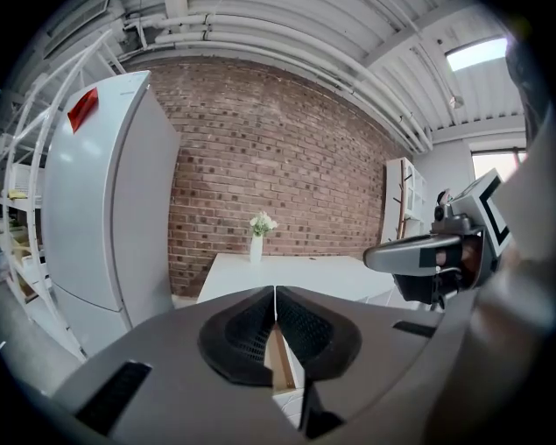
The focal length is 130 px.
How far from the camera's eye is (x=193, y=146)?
0.766 metres

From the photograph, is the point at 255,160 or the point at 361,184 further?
the point at 361,184

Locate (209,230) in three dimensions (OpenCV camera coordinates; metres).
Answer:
(-0.479, 0.059, 0.867)

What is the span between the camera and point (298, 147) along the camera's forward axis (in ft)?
3.326

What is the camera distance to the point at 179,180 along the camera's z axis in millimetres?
765

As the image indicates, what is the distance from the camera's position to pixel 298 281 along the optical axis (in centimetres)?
65.8

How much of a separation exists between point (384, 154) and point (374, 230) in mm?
1076

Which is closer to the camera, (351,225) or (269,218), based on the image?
(269,218)

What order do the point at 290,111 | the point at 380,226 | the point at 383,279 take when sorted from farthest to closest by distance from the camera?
1. the point at 380,226
2. the point at 290,111
3. the point at 383,279

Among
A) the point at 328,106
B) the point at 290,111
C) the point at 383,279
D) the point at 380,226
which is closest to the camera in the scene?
the point at 383,279

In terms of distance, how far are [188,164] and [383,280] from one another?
1560mm

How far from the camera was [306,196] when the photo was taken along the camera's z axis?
108.2 cm

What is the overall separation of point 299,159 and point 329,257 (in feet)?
2.936

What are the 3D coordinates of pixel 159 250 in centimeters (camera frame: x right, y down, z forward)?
(-70.1, 17.1, 62.1)

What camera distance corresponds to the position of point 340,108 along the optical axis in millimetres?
1129

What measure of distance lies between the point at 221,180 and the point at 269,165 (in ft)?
1.200

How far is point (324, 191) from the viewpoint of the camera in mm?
1132

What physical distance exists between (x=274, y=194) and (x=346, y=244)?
908 mm

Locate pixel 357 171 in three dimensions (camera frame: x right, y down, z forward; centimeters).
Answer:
(85.9, -55.1, 125.5)

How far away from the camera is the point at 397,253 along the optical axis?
11.3 centimetres

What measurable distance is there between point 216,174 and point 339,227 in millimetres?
1158

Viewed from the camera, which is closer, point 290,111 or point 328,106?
point 290,111

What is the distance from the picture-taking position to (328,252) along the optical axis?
3.987 ft
